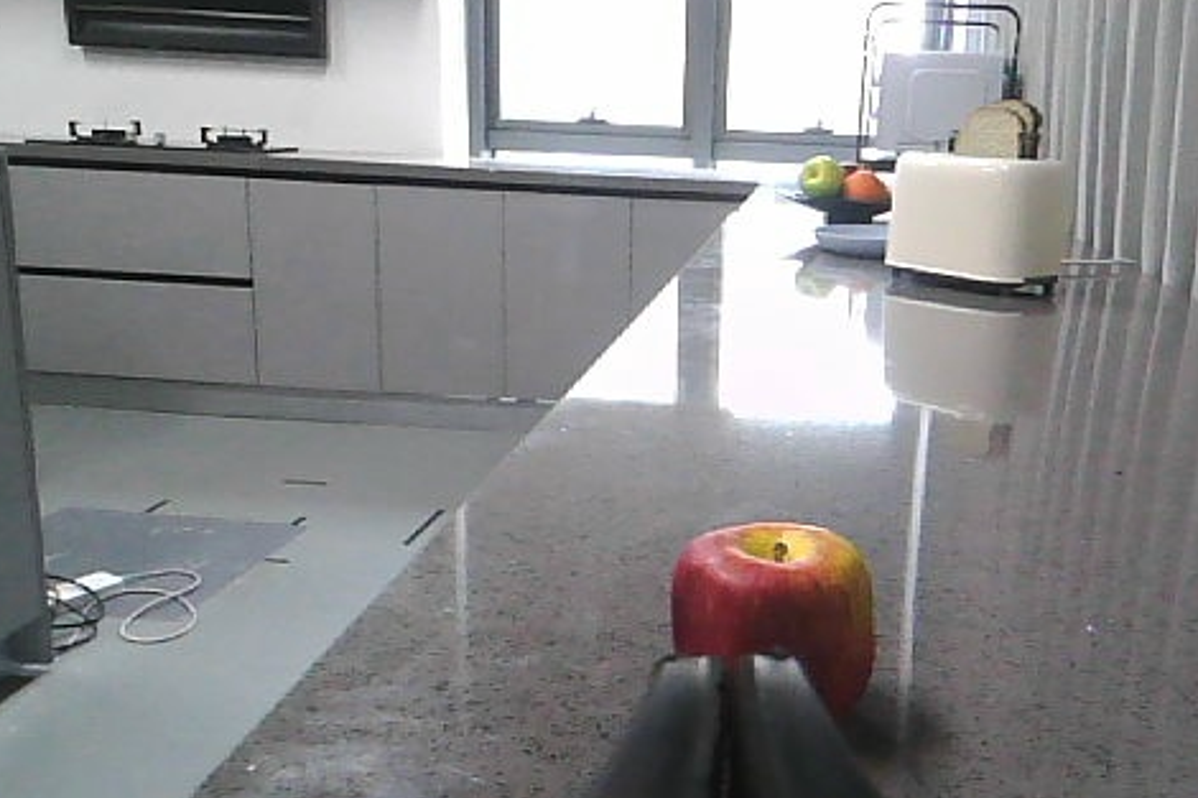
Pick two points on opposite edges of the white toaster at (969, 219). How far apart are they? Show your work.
Actual size ≈ 23.8 cm
Opposite edges: (887, 215), (1068, 225)
Size in the image = √((1068 - 887)² + (225 - 215)²) = 181 px
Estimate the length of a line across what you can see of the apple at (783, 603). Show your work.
Actual size ≈ 7.3 cm
Opposite edges: (674, 568), (875, 634)
Size in the image = √((875 - 674)² + (634 - 568)²) = 212 px
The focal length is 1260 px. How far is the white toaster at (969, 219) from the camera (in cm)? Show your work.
Distance from the camera = focal length · actual size / size in the image = 1260 · 23.8 / 181 = 165.7 cm
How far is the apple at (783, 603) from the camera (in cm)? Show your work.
Distance from the camera = focal length · actual size / size in the image = 1260 · 7.3 / 212 = 43.4 cm
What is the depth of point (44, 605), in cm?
237.6
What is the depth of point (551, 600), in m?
0.538
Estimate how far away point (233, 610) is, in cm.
268.3
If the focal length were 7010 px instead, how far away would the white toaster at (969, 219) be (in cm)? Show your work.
Distance from the camera = focal length · actual size / size in the image = 7010 · 23.8 / 181 = 921.8 cm
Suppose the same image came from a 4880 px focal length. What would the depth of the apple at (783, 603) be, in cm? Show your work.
Distance from the camera = focal length · actual size / size in the image = 4880 · 7.3 / 212 = 168.0 cm
